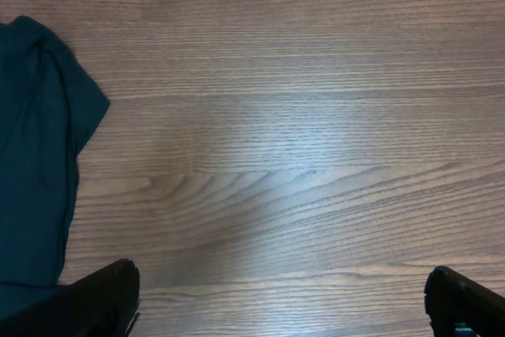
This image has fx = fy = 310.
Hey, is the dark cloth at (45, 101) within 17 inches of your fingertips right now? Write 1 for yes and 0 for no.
1

